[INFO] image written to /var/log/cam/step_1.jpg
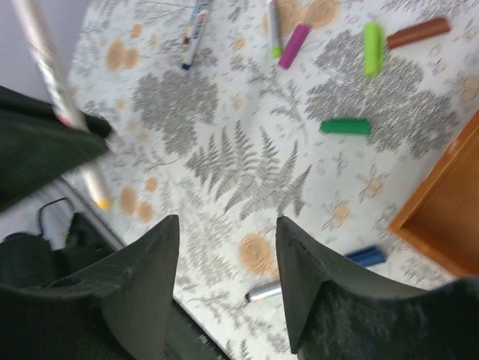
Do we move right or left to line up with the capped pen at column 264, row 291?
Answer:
Right
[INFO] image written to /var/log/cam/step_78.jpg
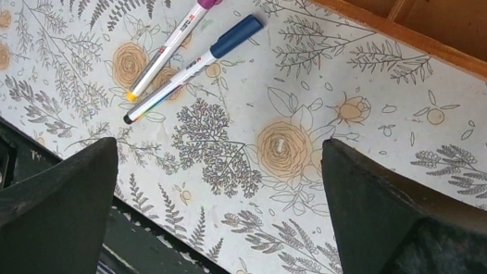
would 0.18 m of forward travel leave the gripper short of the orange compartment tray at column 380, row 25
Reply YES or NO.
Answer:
NO
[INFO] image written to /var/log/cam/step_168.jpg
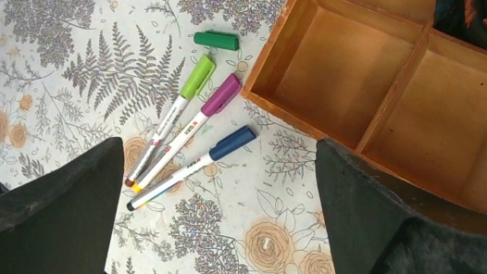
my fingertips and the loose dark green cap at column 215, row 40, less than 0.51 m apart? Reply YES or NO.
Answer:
YES
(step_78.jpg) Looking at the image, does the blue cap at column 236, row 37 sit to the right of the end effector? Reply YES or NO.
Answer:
YES
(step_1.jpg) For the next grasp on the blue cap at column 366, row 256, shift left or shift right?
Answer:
Right
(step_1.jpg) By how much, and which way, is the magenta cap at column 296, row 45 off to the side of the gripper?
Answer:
0.063 m right
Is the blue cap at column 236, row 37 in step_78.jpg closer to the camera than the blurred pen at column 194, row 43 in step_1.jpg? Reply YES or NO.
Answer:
YES
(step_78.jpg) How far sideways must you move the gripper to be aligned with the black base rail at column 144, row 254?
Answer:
0.065 m left
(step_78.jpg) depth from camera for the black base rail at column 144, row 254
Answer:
About 0.344 m
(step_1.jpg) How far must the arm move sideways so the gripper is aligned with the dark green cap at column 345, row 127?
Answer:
0.098 m right
